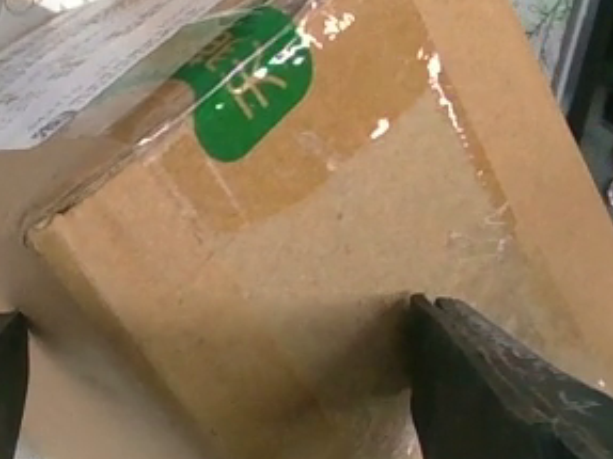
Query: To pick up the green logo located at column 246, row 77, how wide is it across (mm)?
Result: roughly 15 millimetres
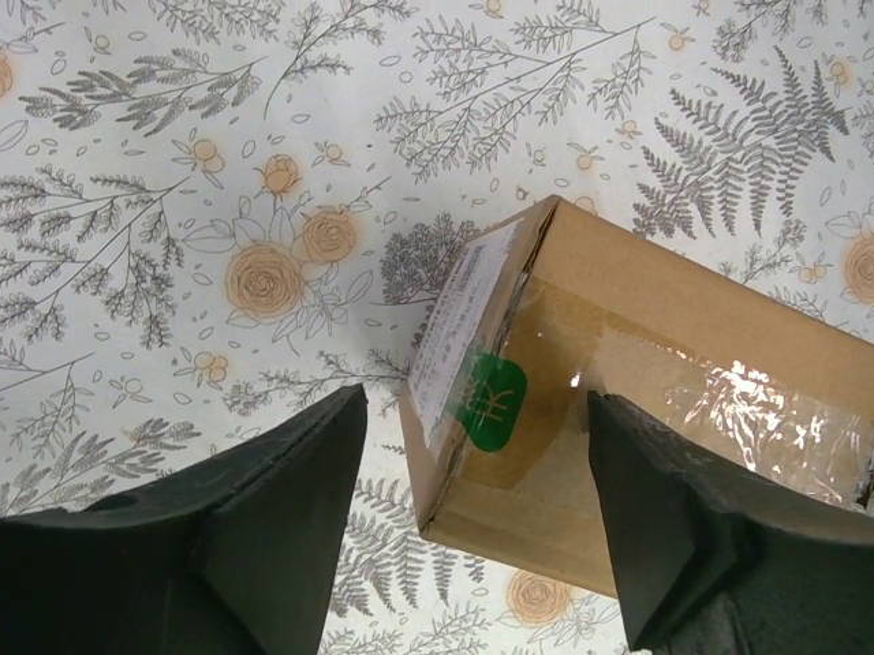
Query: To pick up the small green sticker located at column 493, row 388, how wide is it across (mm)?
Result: roughly 17 millimetres
